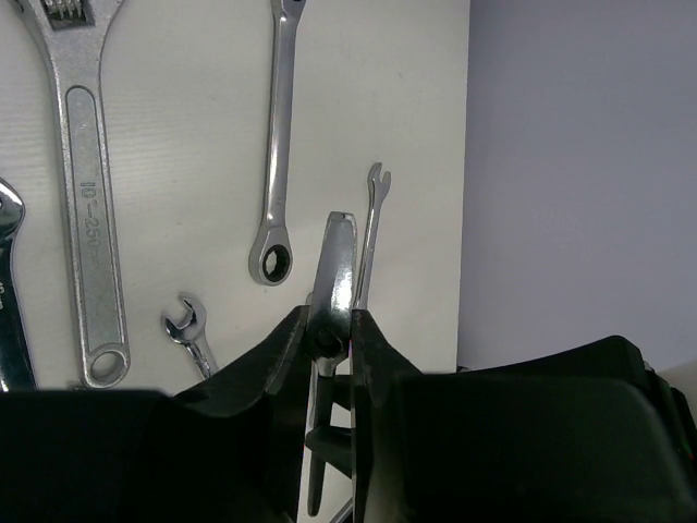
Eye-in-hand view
the stubby open-end wrench seen at <190, 331> z distance from camera ... 277 mm
farthest of the long silver adjustable wrench seen at <82, 196> and the slim ratchet wrench seen at <278, 142> ... the slim ratchet wrench
range to point <17, 114> ... 187 mm
estimated depth of point <341, 501> ... 473 mm
point <20, 98> vs point <187, 379> closest ... point <20, 98>
point <21, 31> to the slim ratchet wrench seen at <278, 142> dist ... 157 mm
point <21, 31> depth value ... 184 mm
